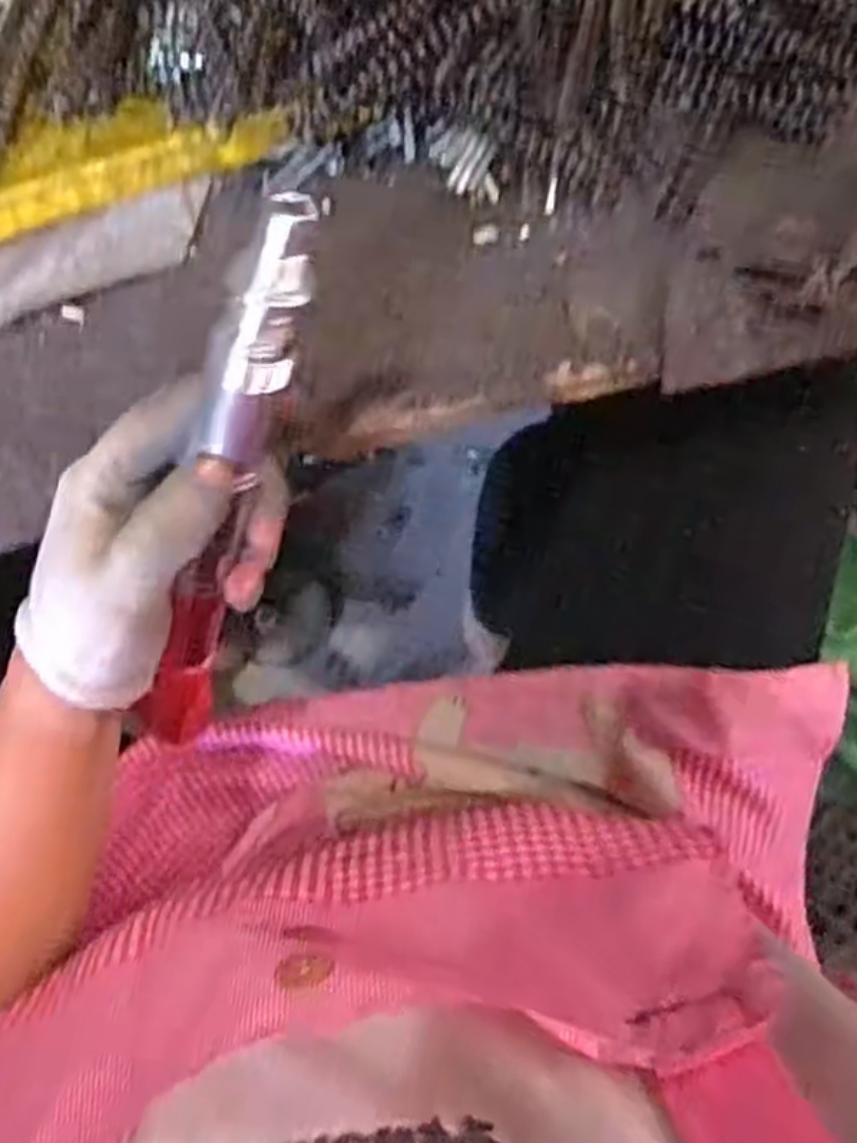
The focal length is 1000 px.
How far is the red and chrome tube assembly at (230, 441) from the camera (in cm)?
36.0
